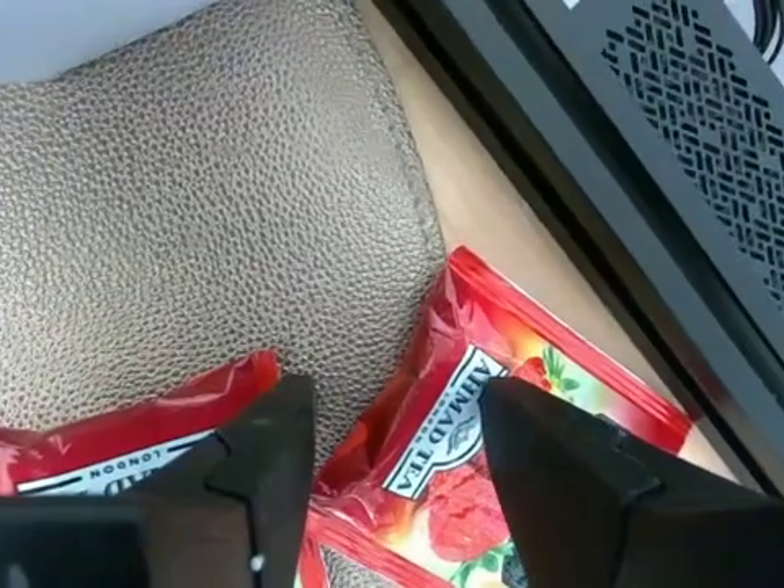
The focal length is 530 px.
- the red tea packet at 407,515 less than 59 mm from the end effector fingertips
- yes
